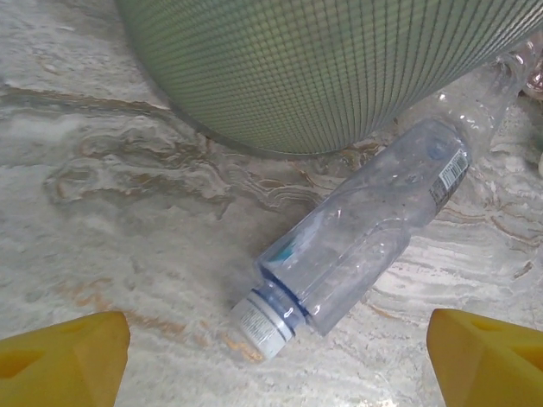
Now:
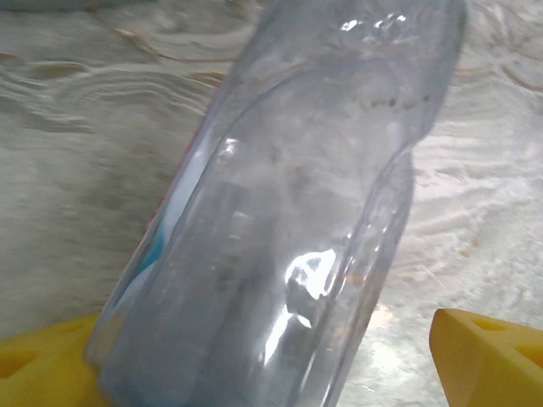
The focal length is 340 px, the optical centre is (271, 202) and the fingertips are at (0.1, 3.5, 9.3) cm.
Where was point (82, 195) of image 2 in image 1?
[270, 240]
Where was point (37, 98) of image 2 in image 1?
[262, 195]
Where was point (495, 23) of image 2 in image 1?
[489, 192]
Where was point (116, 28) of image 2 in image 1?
[298, 169]
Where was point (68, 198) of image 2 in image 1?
[265, 240]
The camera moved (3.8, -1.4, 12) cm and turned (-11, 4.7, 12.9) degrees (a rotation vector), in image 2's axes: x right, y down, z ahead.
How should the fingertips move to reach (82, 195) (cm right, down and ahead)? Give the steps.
In image 1: (270, 240)
Lens distortion: small
With the camera's turn undone = (270, 240) rotated by (11, -4.7, -12.9) degrees = (243, 177)
Parallax in x = 243 - 82 = 161 px
Pixels from centre = 243 - 271 = -28 px
Depth = (focal length * move right - pixels from centre * move ahead) / parallax = (340 * 3.8 - (-28) * 12) / 161 = (1292 - (-336)) / 161 = 1628 / 161 = 10.1 cm
Right of the camera = (x - centre x) * depth / focal length = (82 - 271) * 10.1 / 340 = -5.6 cm
Down from the camera = (y - centre y) * depth / focal length = (195 - 202) * 10.1 / 340 = -0.2 cm
From the fingertips = (right, down, depth) - fingertips = (-5.6, -0.2, 10.1) - (0.1, 3.5, 9.3) = (-5.7, -3.7, 0.8) cm
Would closing now pinch that exact spot? no
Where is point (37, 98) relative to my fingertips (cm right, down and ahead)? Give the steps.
In image 1: (262, 195)
Lens distortion: small
With the camera's turn undone = (262, 195) rotated by (11, -4.7, -12.9) degrees = (225, 134)
Parallax in x = 225 - 37 = 188 px
Pixels from centre = 225 - 271 = -46 px
Depth = (focal length * move right - pixels from centre * move ahead) / parallax = (340 * 3.8 - (-46) * 12) / 188 = (1292 - (-552)) / 188 = 1844 / 188 = 9.8 cm
Right of the camera = (x - centre x) * depth / focal length = (37 - 271) * 9.8 / 340 = -6.7 cm
Down from the camera = (y - centre y) * depth / focal length = (98 - 202) * 9.8 / 340 = -3.0 cm
From the fingertips = (right, down, depth) - fingertips = (-6.7, -3.0, 9.8) - (0.1, 3.5, 9.3) = (-6.8, -6.5, 0.5) cm
Would closing now pinch that exact spot? no
